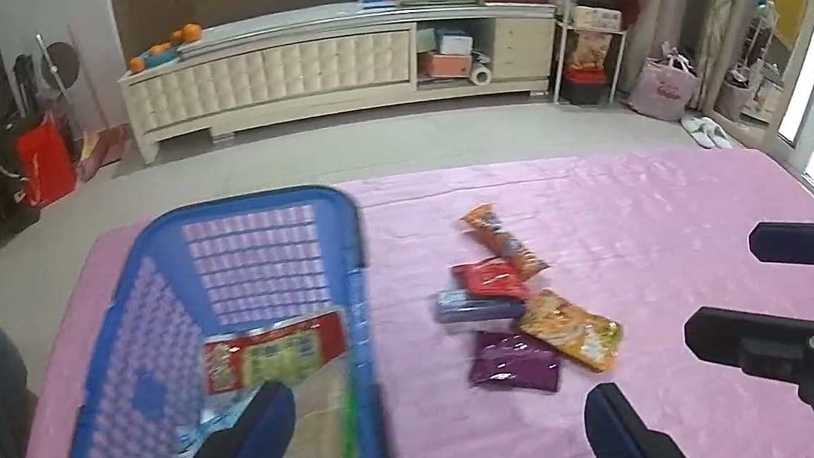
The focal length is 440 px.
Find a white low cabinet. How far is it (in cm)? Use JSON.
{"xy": [331, 67], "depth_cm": 142.3}
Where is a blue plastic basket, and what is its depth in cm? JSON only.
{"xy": [260, 231], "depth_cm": 32.0}
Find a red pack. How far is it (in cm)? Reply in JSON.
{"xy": [491, 277], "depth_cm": 38.6}
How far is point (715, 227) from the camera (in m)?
0.486
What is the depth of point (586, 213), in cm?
49.7
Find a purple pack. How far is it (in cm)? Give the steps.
Pixel: (513, 363)
Endpoints: (471, 358), (561, 364)
Size in the image = √((561 − 471)² + (364 − 358)²) = 90 px
Actual size ≈ 7.5 cm
Depth = focal length × actual size ÷ size in the image = 440 × 7.5 ÷ 90 = 36.7 cm
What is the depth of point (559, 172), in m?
0.555
